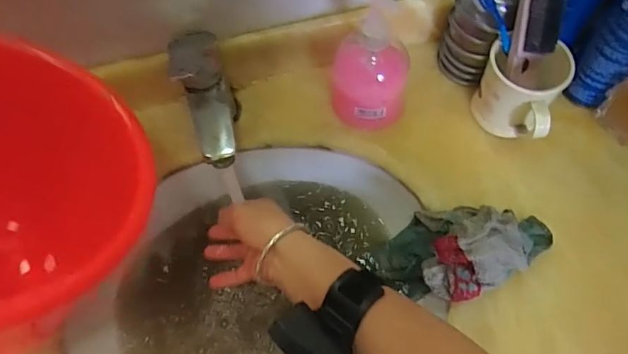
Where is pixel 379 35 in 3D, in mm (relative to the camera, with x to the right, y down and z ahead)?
(63, -137, 445)

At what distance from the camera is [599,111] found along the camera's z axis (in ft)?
1.727

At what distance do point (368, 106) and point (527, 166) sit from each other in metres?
0.193

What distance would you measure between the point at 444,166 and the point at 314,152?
0.568 feet

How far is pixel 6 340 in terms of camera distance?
403 millimetres

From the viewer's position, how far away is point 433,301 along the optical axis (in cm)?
51.2

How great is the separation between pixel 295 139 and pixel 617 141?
1.206ft

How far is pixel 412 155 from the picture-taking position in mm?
537

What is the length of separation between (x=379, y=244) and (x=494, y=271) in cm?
16.7

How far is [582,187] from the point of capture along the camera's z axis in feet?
1.639

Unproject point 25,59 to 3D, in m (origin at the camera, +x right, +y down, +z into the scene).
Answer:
(-0.248, -0.101, 0.401)

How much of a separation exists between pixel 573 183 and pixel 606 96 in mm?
104

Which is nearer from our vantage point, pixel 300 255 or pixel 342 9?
pixel 300 255

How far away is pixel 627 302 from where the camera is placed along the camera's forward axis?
455mm

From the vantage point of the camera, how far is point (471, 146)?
0.525 m

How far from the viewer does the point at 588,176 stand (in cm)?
50.5

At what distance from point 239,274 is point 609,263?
381 mm

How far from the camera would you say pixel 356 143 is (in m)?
0.550

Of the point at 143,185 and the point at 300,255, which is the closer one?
the point at 143,185

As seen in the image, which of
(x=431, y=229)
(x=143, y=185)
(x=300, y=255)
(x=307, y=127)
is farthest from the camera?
(x=307, y=127)

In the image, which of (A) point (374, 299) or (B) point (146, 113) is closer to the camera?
(A) point (374, 299)

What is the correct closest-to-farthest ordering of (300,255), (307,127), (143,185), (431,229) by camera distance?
1. (143,185)
2. (300,255)
3. (431,229)
4. (307,127)

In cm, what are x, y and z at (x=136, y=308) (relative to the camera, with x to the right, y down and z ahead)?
(-20.8, 15.3, 54.8)
